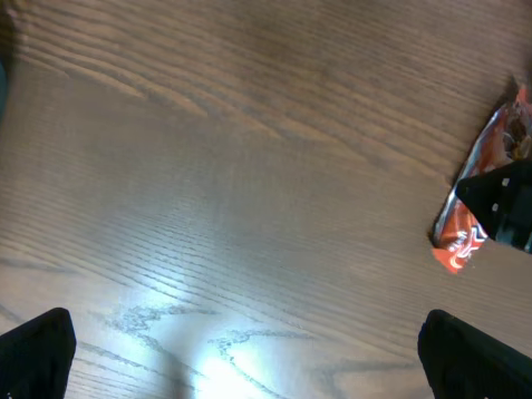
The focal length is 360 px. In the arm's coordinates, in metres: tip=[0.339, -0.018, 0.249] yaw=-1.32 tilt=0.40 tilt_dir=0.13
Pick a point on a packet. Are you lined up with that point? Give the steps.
Packet: pixel (502, 145)
Where the gripper would land: (231, 218)
Error right in the picture ≈ 0.268 m
Error up in the picture ≈ 0.074 m
Picture right, in the arm's axes = (cos(yaw), sin(yaw)) = (cos(-1.32), sin(-1.32)) = (0.248, -0.969)
Picture up, in the arm's axes = (-sin(yaw), cos(yaw)) = (0.969, 0.248)
Move = error right × picture right + error up × picture up = 0.268 × (0.248, -0.969) + 0.074 × (0.969, 0.248) = (0.138, -0.241) m
Target = tip + move = (0.339, -0.018) + (0.138, -0.241) = (0.477, -0.259) m
Distance to move = √(0.138² + (-0.241)²) = 0.278 m
Lined up (within 0.02 m)? 0.278 ≥ 0.02, so no
